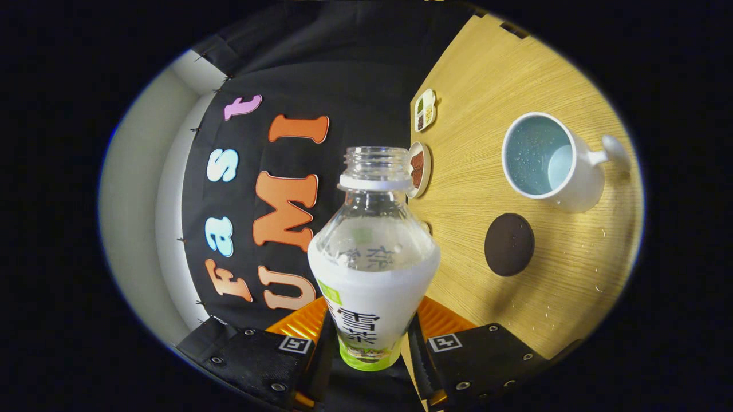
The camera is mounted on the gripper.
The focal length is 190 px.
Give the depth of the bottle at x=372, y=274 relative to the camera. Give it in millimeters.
65 mm.
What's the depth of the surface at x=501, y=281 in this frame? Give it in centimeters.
19.3 cm.
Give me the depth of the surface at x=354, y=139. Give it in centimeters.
76.7 cm.
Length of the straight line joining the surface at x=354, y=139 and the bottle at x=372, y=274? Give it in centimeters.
81.1 cm.
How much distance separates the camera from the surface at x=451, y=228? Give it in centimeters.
36.8 cm.
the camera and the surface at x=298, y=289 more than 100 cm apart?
Nope.
